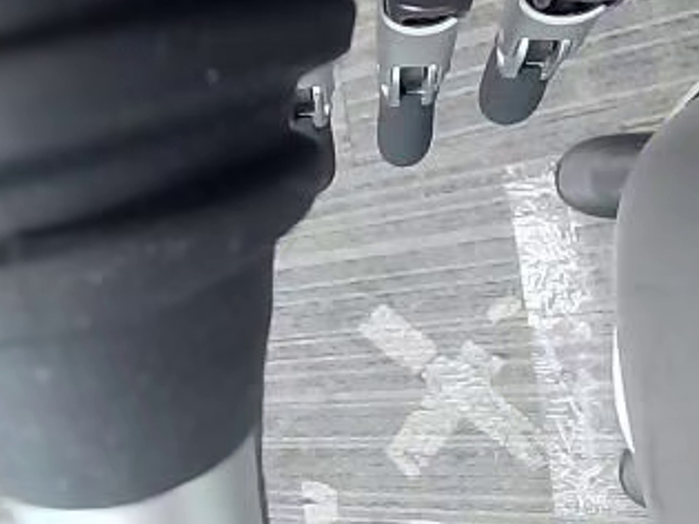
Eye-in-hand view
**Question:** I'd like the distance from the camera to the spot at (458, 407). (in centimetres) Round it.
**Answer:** Around 64 cm

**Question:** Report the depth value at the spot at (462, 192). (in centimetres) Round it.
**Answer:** Around 63 cm

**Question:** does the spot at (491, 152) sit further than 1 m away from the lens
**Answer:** No

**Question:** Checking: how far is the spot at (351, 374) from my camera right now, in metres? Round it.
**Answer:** Around 0.67 m

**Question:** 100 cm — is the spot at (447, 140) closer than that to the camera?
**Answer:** Yes

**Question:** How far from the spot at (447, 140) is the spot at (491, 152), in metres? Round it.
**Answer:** Around 0.04 m

